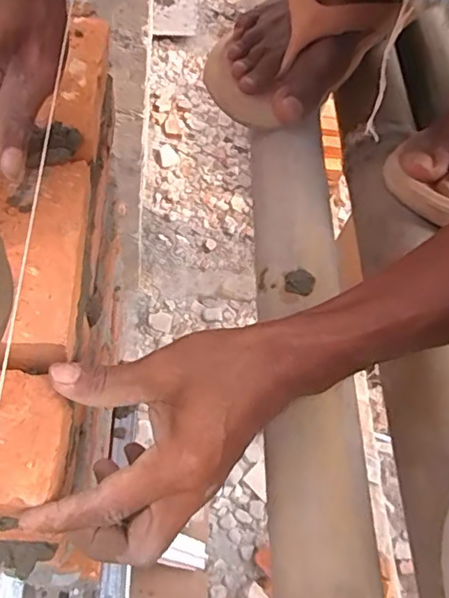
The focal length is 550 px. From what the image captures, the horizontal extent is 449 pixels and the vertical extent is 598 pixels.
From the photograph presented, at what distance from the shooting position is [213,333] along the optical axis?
30.4 centimetres

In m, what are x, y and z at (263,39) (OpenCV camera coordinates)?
(0.031, -0.221, 0.469)

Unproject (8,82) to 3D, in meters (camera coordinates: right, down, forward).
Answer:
(-0.125, -0.126, 0.302)

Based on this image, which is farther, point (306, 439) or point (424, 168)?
point (424, 168)

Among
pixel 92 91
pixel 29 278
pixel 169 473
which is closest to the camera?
pixel 169 473

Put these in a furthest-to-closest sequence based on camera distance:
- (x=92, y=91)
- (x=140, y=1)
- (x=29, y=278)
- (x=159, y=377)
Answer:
(x=140, y=1), (x=92, y=91), (x=29, y=278), (x=159, y=377)

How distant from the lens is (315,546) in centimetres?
30.9

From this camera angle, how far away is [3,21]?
0.925ft

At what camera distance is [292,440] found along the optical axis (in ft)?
1.12

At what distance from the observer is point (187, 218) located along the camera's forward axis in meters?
2.85

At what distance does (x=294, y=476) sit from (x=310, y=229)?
0.586 feet

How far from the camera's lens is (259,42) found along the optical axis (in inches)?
18.46

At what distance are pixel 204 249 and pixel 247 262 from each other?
0.763ft

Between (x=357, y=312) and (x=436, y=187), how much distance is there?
173mm

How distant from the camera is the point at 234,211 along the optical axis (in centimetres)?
291.6

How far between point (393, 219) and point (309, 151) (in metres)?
0.08

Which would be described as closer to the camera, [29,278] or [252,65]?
[29,278]

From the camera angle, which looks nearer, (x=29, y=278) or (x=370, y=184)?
(x=29, y=278)

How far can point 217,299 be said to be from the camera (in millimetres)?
2652

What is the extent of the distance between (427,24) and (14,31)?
0.41m

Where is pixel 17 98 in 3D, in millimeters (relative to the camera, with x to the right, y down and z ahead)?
(-120, -117, 304)

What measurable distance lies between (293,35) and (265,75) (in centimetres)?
3.6

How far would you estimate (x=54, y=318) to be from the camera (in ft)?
1.06
